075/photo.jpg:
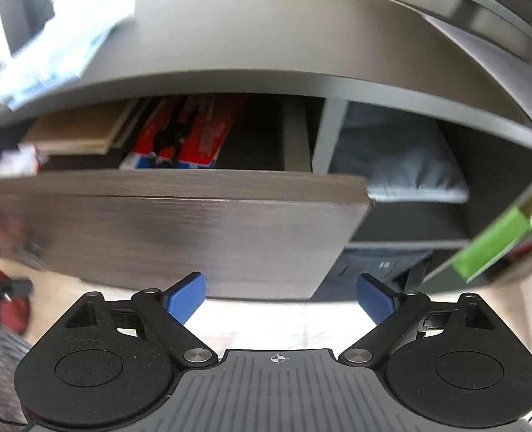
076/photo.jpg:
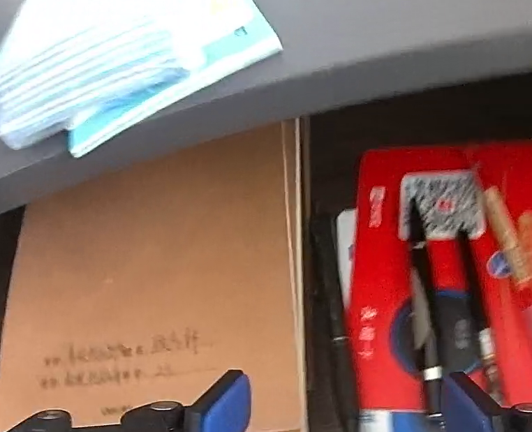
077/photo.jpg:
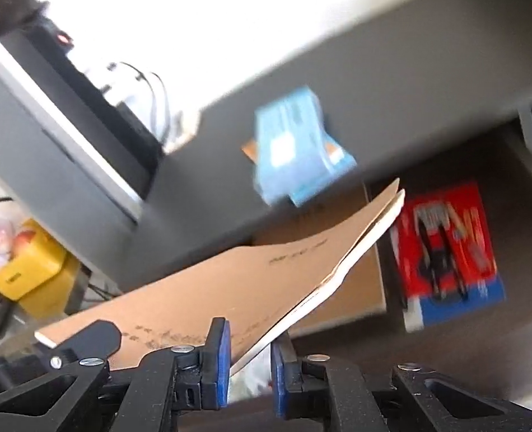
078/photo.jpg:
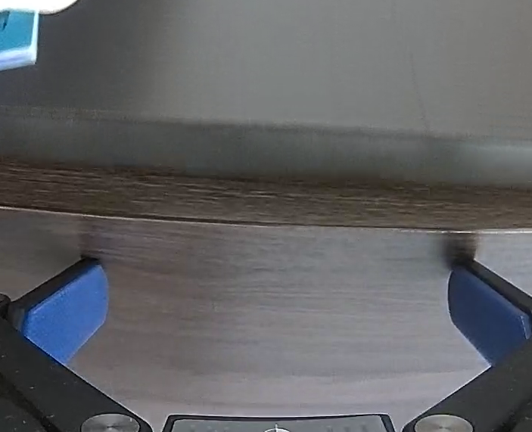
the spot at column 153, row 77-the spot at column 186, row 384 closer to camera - The spot at column 153, row 77.
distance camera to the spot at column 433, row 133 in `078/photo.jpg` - 13.0 cm.
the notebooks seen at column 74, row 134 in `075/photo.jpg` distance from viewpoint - 25.5 cm.
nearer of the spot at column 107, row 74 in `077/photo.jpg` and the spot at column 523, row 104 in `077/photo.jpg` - The spot at column 523, row 104 in `077/photo.jpg`.
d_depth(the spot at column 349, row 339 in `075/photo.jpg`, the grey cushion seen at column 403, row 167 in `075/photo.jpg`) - 20.8 cm.
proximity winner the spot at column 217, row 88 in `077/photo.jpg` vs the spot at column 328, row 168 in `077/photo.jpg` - The spot at column 328, row 168 in `077/photo.jpg`.
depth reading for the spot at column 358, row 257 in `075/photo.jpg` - 51.3 cm.
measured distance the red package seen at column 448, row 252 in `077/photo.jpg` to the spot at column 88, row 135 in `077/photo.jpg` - 66.0 cm.
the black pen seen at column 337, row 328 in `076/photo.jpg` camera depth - 26.4 cm.
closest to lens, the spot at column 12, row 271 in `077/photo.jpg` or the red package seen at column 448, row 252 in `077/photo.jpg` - The red package seen at column 448, row 252 in `077/photo.jpg`.
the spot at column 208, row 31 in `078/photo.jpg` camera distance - 14.5 cm.
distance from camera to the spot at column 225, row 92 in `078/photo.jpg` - 13.3 cm.
